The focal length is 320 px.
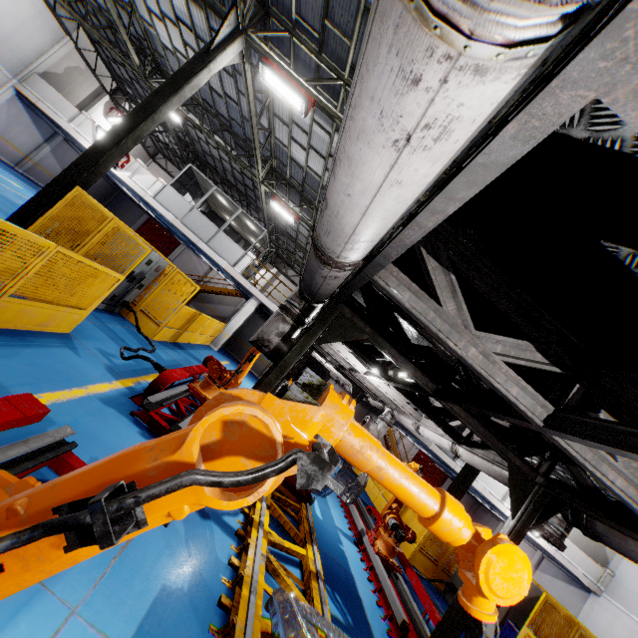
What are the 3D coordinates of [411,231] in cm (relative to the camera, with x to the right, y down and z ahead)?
(50, -48, 174)

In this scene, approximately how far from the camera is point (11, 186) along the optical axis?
576 inches

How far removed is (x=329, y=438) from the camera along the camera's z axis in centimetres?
132

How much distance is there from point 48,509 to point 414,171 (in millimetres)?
1675

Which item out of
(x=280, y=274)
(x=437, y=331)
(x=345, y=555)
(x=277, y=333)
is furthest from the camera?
(x=280, y=274)

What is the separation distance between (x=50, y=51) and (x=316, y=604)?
28537mm

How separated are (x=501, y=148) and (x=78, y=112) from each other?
25482 mm

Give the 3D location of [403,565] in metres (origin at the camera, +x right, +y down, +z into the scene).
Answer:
(1.99, 5.83, 7.54)

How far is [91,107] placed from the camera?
2245cm

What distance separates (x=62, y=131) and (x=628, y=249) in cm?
3013

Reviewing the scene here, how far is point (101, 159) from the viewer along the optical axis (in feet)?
25.0

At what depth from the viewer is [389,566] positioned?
7289 millimetres

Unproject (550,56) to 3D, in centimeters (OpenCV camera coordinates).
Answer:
(396, -449, 545)

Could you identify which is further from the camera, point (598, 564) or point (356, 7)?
point (598, 564)

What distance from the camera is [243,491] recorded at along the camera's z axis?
108cm

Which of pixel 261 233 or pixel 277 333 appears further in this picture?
pixel 261 233

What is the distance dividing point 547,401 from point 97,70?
30.5 m

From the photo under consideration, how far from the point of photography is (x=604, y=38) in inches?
26.7

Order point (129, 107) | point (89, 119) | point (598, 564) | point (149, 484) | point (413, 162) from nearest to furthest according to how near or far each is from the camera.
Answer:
point (149, 484)
point (413, 162)
point (89, 119)
point (598, 564)
point (129, 107)

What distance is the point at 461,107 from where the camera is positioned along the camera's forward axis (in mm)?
894

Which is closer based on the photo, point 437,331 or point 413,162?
point 413,162

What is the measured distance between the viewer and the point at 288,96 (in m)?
8.62

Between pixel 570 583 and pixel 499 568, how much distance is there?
29.8 metres
